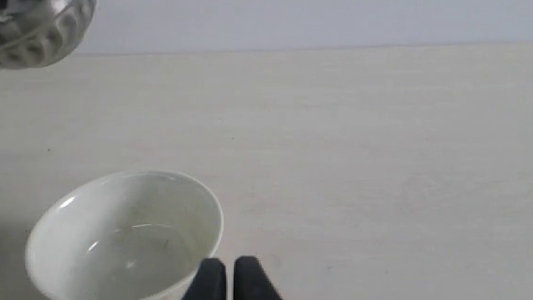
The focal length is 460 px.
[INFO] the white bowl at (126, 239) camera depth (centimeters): 36.3
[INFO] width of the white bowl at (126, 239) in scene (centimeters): 12.3
